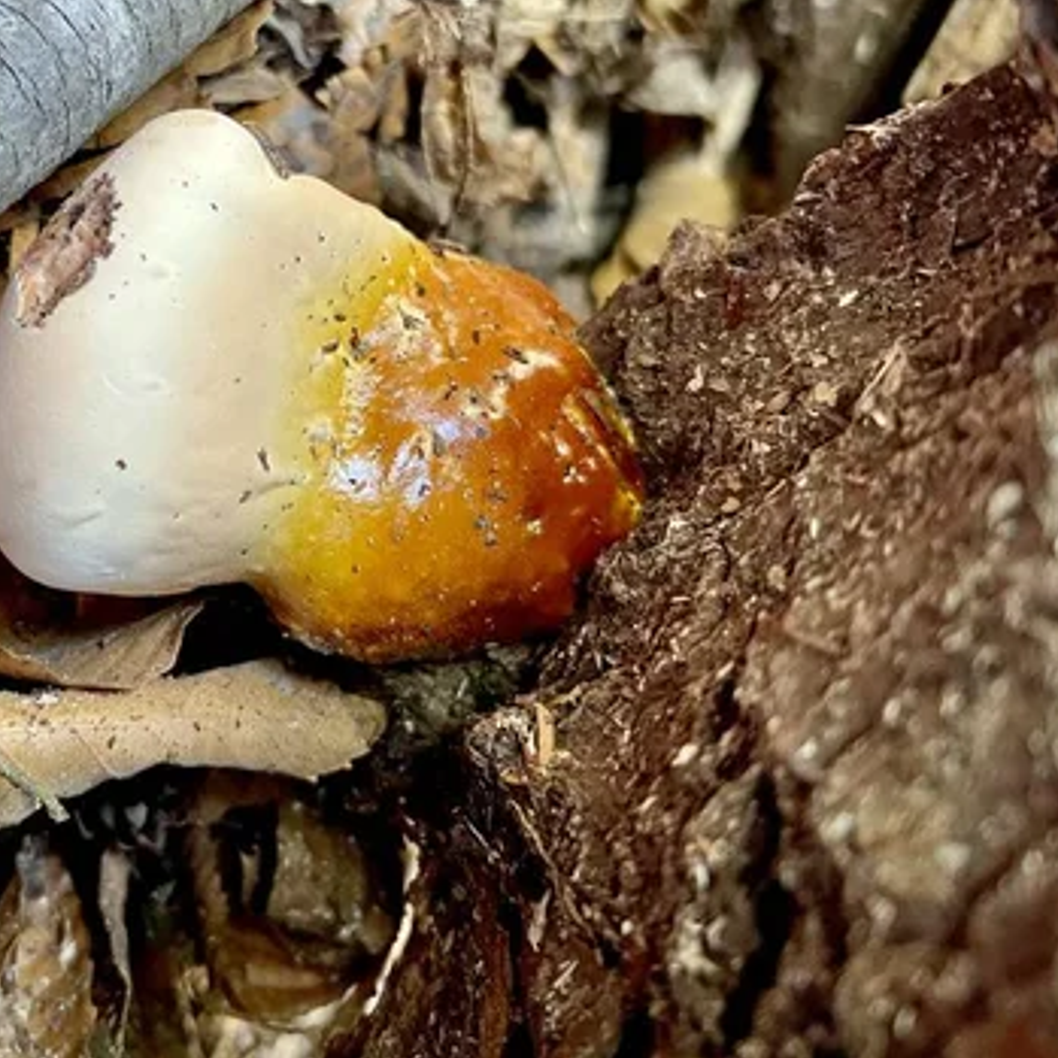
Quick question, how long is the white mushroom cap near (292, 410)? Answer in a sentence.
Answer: I make the white mushroom cap near (292, 410) about 2.6 inches.
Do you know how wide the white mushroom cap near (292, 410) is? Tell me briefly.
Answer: Approximately 1.5 inches.
